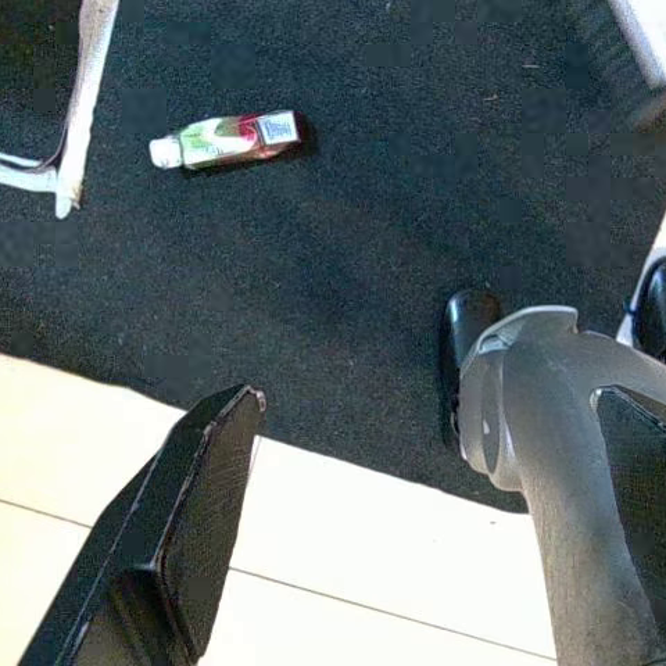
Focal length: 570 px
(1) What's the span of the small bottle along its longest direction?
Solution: About 0.162 metres.
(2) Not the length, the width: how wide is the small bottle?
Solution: Somewhere near 0.044 metres.
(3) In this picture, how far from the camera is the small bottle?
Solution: Somewhere near 0.585 metres.
